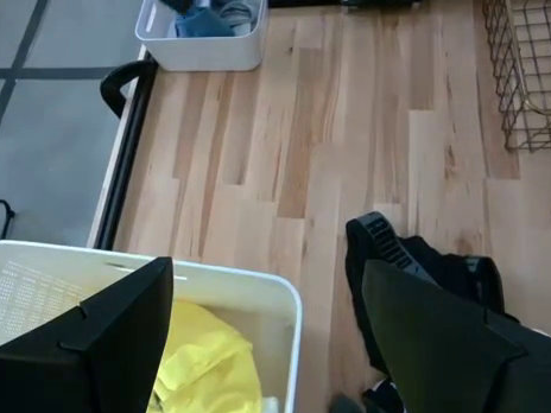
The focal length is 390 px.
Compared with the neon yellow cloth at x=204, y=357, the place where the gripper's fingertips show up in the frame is higher.
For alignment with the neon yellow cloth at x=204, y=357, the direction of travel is left.
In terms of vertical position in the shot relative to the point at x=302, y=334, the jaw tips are further up.
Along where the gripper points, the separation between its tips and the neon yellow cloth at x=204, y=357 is 22 cm.
